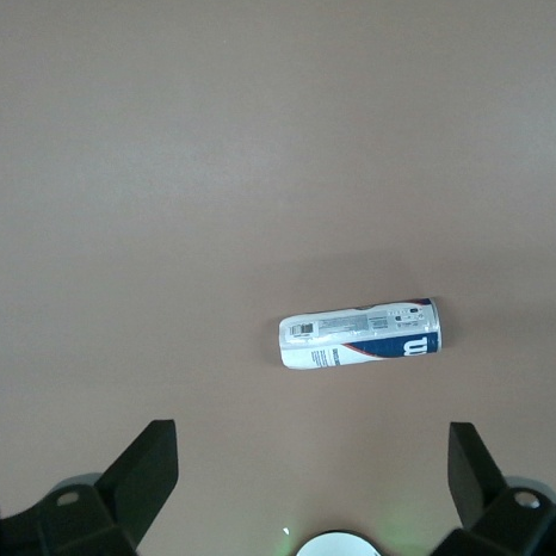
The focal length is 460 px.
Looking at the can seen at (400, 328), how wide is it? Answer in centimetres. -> 7 centimetres
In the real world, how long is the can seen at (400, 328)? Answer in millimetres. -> 207 millimetres
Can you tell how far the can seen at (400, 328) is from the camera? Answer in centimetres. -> 59 centimetres
